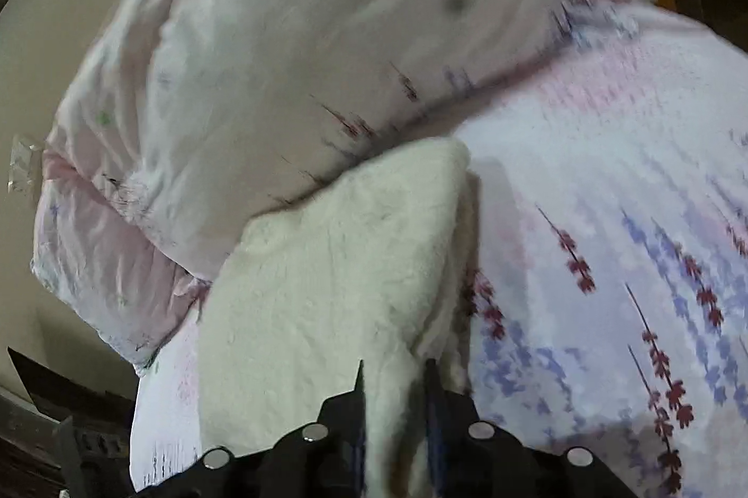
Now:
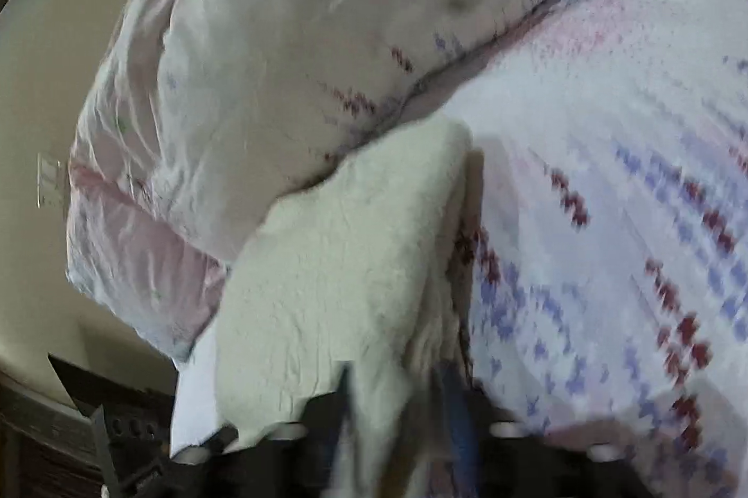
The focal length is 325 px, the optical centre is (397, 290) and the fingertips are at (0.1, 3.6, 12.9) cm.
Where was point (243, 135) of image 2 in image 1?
[233, 147]
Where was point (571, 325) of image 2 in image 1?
[573, 387]
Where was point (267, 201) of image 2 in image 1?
[246, 218]
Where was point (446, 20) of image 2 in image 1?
[459, 53]
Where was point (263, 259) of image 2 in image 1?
[255, 270]
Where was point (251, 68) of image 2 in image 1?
[252, 78]
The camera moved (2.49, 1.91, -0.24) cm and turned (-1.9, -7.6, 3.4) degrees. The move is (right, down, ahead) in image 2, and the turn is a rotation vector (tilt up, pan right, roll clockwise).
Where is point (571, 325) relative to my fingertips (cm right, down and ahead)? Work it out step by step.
Same point in image 1: (573, 387)
Lens distortion: too large to triangulate
Depth by eye ≈ 11.3 cm
Right of the camera ≈ 6.8 cm
Down from the camera ≈ 1.4 cm
Offset = (right, down, depth) - fingertips = (6.8, 1.4, 11.3) - (0.1, 3.6, 12.9) = (6.7, -2.2, -1.6) cm
Between the fingers? no
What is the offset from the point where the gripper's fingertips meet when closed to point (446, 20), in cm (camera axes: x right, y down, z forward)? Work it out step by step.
Same point in image 1: (459, 53)
Lens distortion: large, but it has little effect on this depth
Corrected for the turn = (459, 53) rotated by (1.9, 7.6, -3.4) degrees = (492, 23)
Shift in x = 492 - 446 = 46 px
Pixels from centre = 492 - 397 = 95 px
Depth = (focal length × move right - pixels from centre × move ahead) / shift = (325 × 2.49 - 95 × (-0.24)) / 46 = (809.25 - (-22.8)) / 46 = 832.05 / 46 = 18.1 cm
Right of the camera ≈ 3.7 cm
Down from the camera ≈ -20.5 cm
Offset = (right, down, depth) - fingertips = (3.7, -20.5, 18.1) - (0.1, 3.6, 12.9) = (3.6, -24.1, 5.2) cm
Between the fingers? no
